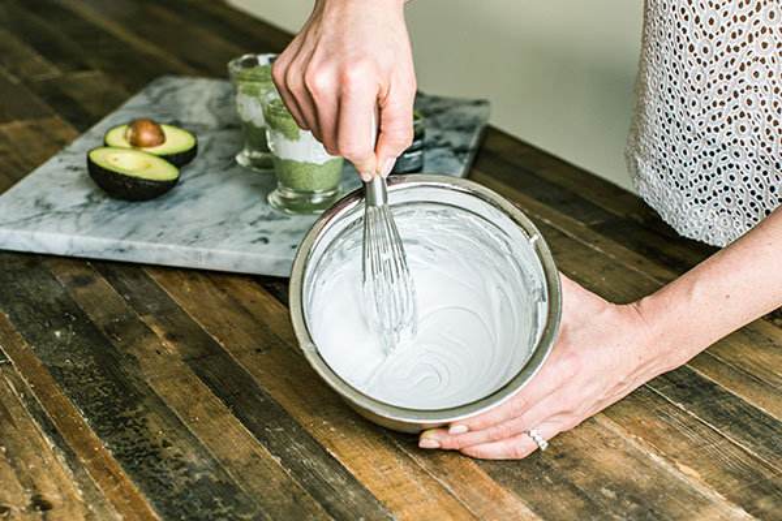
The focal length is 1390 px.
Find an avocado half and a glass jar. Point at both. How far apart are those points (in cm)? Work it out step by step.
Avocado half: pixel (130, 173), depth: about 132.9 cm
Glass jar: pixel (299, 164), depth: about 130.1 cm
Offset in the image plane: about 16.2 cm
Depth offset = 132.9 - 130.1 = 2.8 cm
Straight-line distance = sqrt(offset in the image plane^2 + depth offset^2) = sqrt(16.2^2 + 2.8^2) = 16.4 cm
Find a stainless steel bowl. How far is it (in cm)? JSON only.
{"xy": [448, 198], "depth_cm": 109.7}
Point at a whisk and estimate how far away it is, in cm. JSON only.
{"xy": [386, 271], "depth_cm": 107.8}
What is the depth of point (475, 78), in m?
1.725
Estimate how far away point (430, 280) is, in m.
1.131
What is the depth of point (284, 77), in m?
1.001
